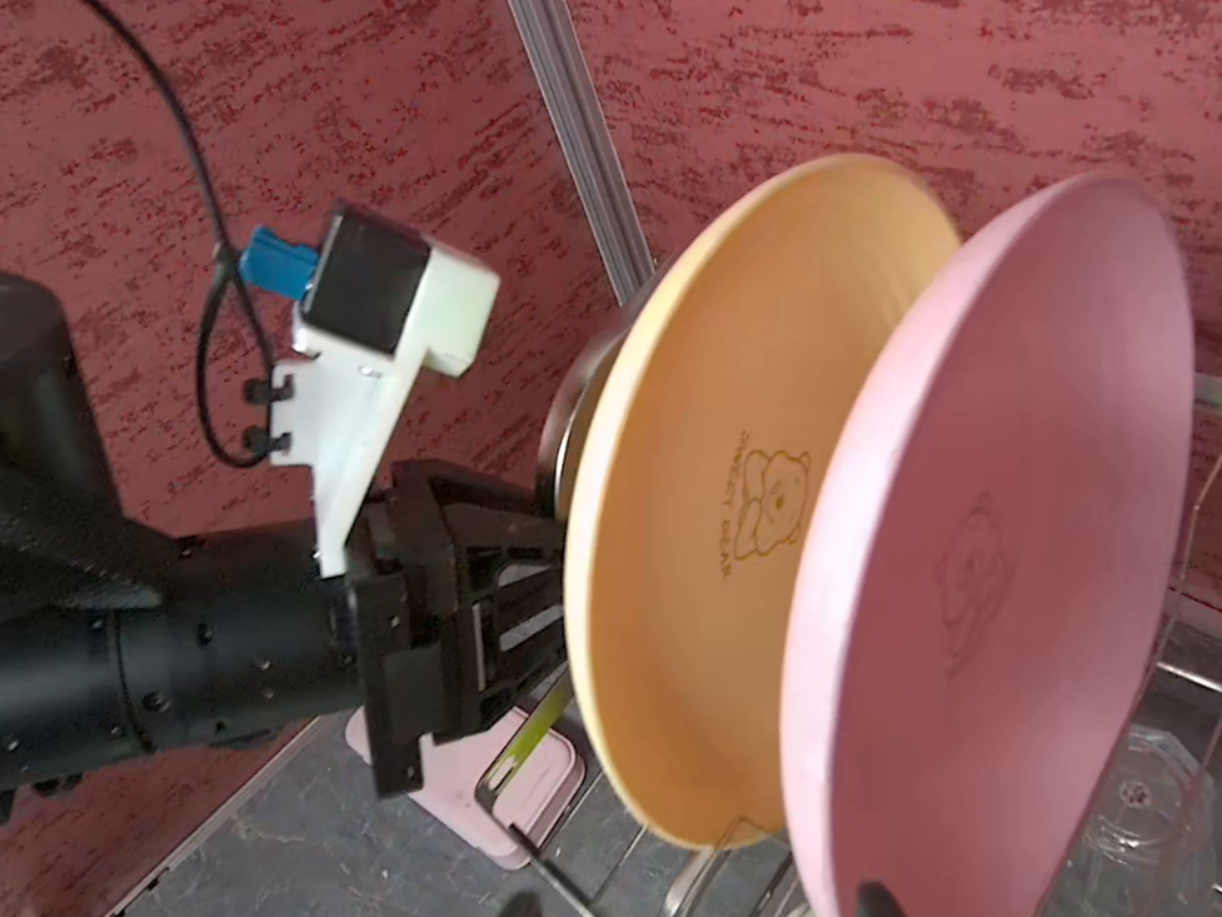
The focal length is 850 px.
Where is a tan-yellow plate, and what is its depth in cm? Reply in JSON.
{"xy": [761, 332], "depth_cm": 24.7}
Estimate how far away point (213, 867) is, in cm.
67.5
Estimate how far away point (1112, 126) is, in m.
0.44
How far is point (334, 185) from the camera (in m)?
0.66
